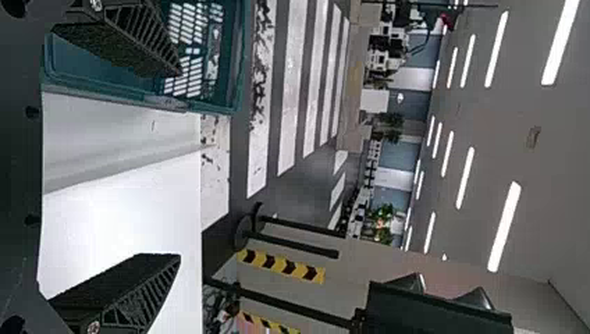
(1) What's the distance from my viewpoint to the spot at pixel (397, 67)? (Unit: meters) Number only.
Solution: 9.24
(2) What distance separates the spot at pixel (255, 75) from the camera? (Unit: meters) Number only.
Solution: 2.50
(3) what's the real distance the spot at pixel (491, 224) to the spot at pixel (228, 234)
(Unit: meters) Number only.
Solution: 3.69
